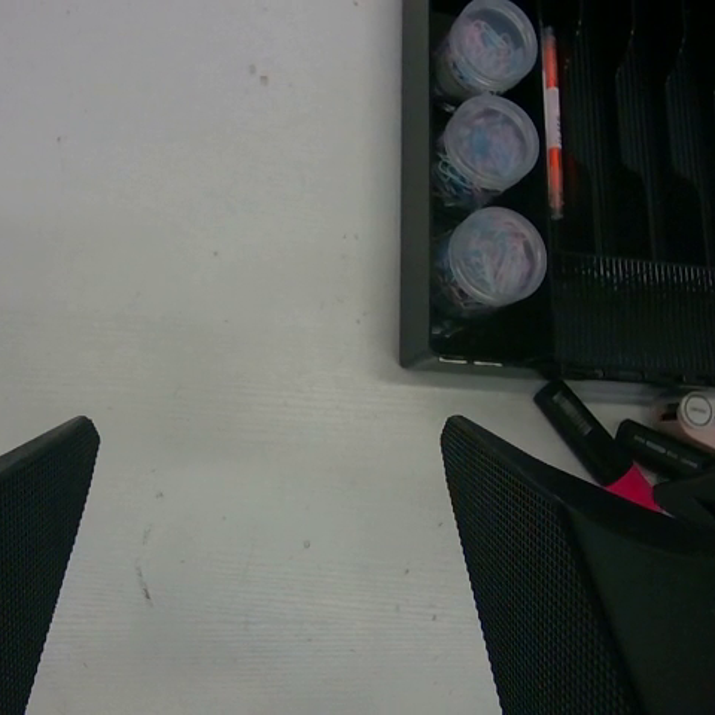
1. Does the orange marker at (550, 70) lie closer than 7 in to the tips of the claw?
No
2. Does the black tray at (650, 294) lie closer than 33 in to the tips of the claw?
Yes
